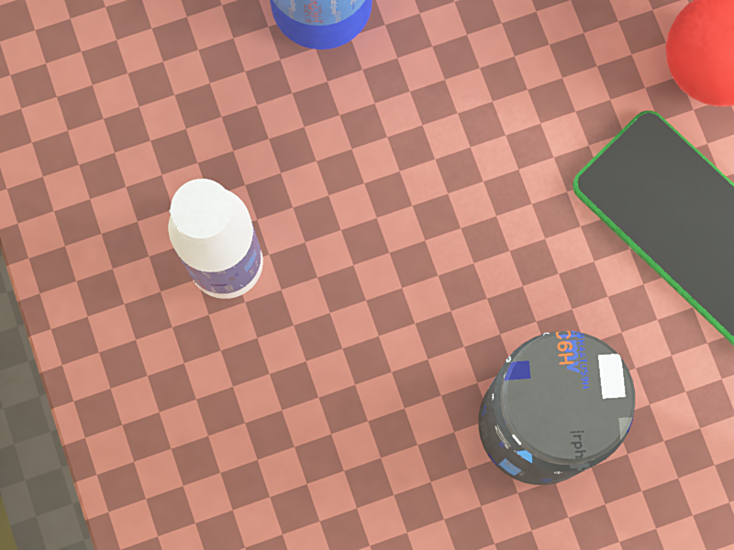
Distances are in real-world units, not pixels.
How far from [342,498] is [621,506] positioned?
155mm

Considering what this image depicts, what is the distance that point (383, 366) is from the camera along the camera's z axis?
2.833 feet

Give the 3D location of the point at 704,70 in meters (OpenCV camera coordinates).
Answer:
(0.186, -0.113, 0.845)

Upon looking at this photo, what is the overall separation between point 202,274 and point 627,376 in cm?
23.0

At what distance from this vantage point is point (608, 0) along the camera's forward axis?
90.6 cm

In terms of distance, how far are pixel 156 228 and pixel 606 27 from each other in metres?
0.289

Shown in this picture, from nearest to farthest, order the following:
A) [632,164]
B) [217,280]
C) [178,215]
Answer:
[178,215]
[217,280]
[632,164]

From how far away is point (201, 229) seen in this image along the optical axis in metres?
0.747

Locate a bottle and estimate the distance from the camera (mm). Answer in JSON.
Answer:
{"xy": [215, 238], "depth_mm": 753}

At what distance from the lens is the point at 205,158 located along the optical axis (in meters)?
0.887

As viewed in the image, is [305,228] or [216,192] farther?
[305,228]

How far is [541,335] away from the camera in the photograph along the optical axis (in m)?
0.750

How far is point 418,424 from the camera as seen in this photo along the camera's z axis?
857mm

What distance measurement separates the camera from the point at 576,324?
868 millimetres

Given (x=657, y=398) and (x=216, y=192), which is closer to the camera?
(x=216, y=192)

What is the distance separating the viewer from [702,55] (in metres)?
0.843

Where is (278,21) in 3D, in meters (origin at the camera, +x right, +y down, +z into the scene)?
(-0.052, -0.148, 0.891)

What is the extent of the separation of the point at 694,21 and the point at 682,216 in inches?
4.33
